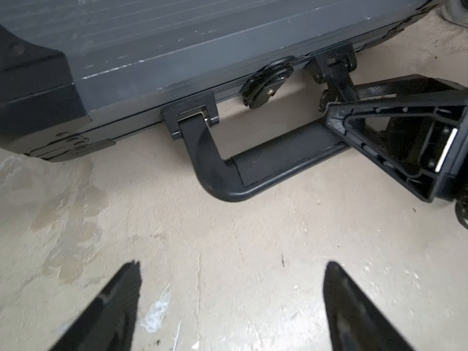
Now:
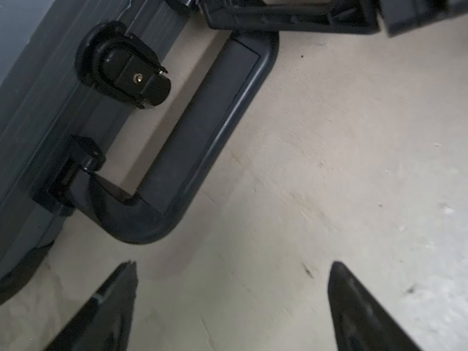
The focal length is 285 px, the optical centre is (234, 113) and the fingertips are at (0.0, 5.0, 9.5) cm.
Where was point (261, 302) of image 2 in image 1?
[245, 265]
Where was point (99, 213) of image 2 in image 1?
[196, 154]
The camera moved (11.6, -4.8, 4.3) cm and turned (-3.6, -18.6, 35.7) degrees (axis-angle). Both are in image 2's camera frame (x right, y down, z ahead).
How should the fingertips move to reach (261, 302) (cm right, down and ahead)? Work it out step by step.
Match in image 1: (245, 265)
Lens distortion: small
With the camera's turn undone = (245, 265) rotated by (3.6, 18.6, -35.7) degrees = (427, 193)
Parallax in x = 427 - 261 = 166 px
Pixels from centre = 427 - 234 = 193 px
Depth = (focal length * move right - pixels from centre * move ahead) / parallax = (285 * 11.6 - 193 * 4.3) / 166 = (3306 - 829.9) / 166 = 2476.1 / 166 = 14.9 cm
Right of the camera ≈ 1.4 cm
Down from the camera ≈ 9.3 cm
Offset = (right, down, depth) - fingertips = (1.4, 9.3, 14.9) - (0.0, 5.0, 9.5) = (1.4, 4.3, 5.4) cm
If I closed now, would that point be between the fingertips? no
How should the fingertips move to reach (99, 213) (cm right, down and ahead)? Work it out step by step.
Match in image 1: (196, 154)
Lens distortion: small
With the camera's turn undone = (196, 154) rotated by (3.6, 18.6, -35.7) degrees = (310, 124)
Parallax in x = 310 - 99 = 211 px
Pixels from centre = 310 - 234 = 76 px
Depth = (focal length * move right - pixels from centre * move ahead) / parallax = (285 * 11.6 - 76 * 4.3) / 211 = (3306 - 326.8) / 211 = 2979.2 / 211 = 14.1 cm
Right of the camera ≈ -6.7 cm
Down from the camera ≈ 4.6 cm
Offset = (right, down, depth) - fingertips = (-6.7, 4.6, 14.1) - (0.0, 5.0, 9.5) = (-6.7, -0.4, 4.6) cm
If I closed now, would that point be between the fingertips? no
